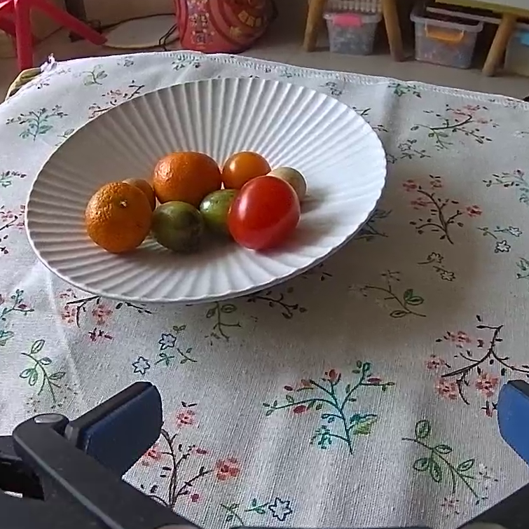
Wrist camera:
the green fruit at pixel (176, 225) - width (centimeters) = 2.8
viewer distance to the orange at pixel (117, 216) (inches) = 9.6
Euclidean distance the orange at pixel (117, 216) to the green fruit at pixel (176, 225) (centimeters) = 3.2
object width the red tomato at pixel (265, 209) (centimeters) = 3.2
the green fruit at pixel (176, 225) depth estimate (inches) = 10.3
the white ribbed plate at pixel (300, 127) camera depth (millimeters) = 332
